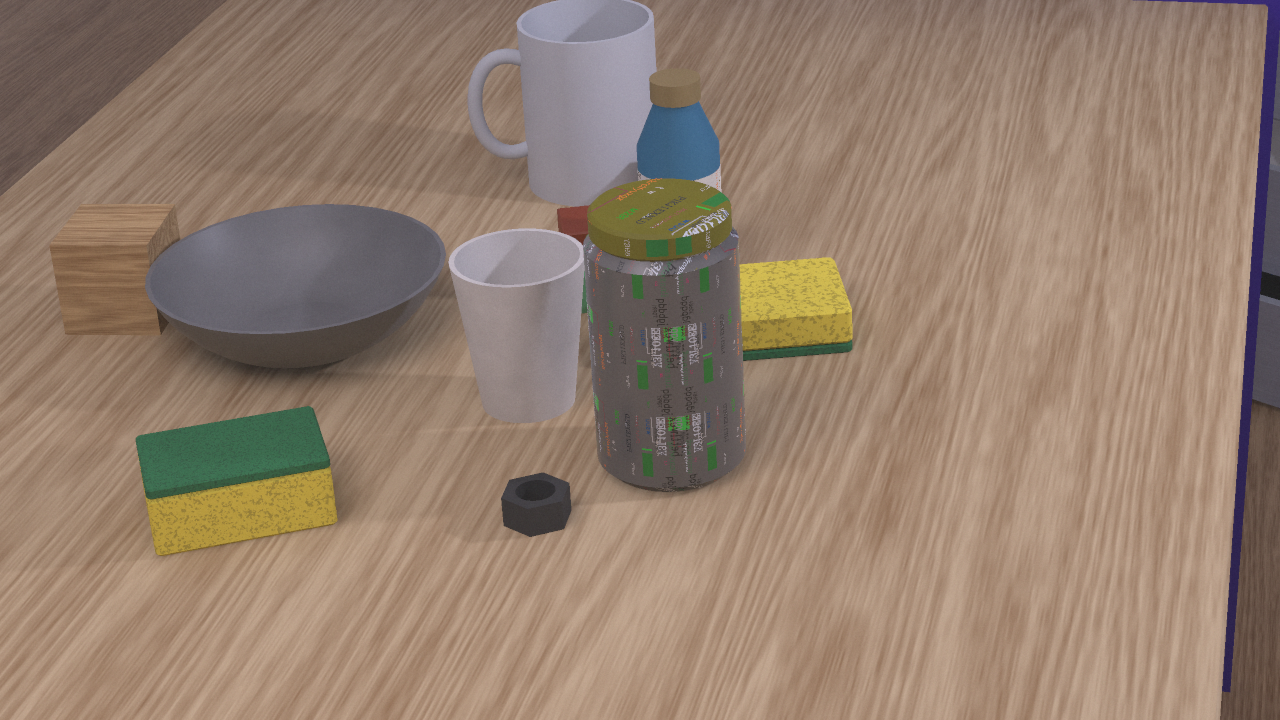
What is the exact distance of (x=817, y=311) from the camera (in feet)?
4.572

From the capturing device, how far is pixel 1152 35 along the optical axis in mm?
1836

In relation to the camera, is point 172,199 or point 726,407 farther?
point 172,199

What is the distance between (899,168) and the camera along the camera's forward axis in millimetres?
1638

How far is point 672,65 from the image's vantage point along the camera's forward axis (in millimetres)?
1831

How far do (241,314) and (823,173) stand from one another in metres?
0.410

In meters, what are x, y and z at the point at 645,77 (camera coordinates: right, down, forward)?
(0.004, -0.184, 1.588)

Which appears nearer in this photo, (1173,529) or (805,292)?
(1173,529)

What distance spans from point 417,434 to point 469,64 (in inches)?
22.62

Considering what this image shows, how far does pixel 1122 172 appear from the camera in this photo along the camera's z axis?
161.3cm

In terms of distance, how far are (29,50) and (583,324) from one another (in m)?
2.604

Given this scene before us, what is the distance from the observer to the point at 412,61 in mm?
1867

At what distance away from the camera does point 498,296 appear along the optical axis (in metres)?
1.305

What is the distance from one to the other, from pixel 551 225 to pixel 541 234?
223 mm

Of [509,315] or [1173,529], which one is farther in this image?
[509,315]

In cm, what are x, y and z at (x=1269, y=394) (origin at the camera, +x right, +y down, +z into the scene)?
(67.7, 3.7, 261.7)

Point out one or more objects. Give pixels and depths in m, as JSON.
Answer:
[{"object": "cup", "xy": [522, 319], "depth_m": 1.312}, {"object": "cube", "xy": [111, 267], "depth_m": 1.453}]

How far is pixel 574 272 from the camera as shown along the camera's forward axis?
4.318ft
